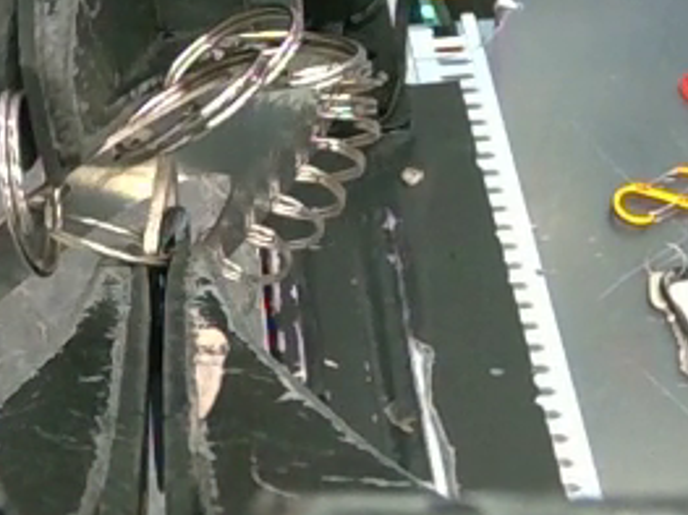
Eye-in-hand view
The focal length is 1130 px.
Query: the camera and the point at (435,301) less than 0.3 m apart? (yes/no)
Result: no
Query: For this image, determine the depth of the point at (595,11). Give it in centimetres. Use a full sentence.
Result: The point at (595,11) appears at a camera distance of 65.2 cm.
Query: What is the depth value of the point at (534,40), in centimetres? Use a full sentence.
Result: The estimated depth of the point at (534,40) from the camera is 63.9 cm.
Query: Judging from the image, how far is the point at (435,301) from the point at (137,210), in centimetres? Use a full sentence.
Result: The direct distance between the point at (435,301) and the point at (137,210) works out to 41.7 cm.
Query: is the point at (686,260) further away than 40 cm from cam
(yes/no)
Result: yes
